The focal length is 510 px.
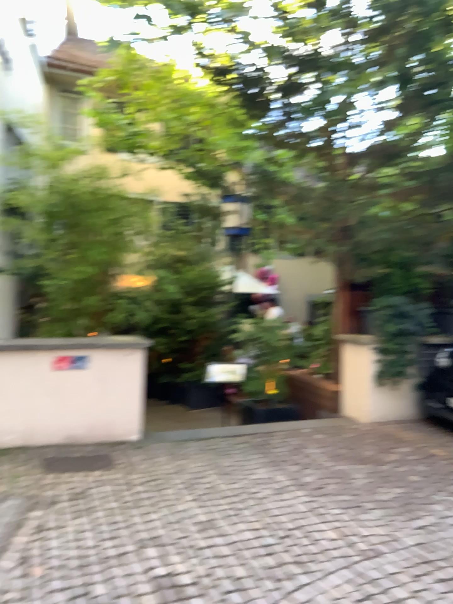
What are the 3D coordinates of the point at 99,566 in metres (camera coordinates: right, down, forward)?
(-0.63, 1.35, 2.54)

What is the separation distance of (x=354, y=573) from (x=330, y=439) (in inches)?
89.2

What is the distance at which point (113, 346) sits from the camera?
4.57m

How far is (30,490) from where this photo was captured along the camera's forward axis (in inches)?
132

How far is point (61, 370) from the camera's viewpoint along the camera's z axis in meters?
4.37

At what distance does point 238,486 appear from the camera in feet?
12.1

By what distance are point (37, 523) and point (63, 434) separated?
5.01 ft

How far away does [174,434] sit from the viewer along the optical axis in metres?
4.77

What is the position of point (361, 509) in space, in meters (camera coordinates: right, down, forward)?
(0.92, 1.45, 3.44)

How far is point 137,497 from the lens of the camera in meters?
3.38

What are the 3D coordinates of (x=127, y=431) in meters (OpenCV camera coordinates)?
(-0.89, 1.23, 4.59)

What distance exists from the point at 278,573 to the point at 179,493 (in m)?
1.05

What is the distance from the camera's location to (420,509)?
11.5 ft

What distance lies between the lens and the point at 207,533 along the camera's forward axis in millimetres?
2963

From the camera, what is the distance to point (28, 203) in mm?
4699
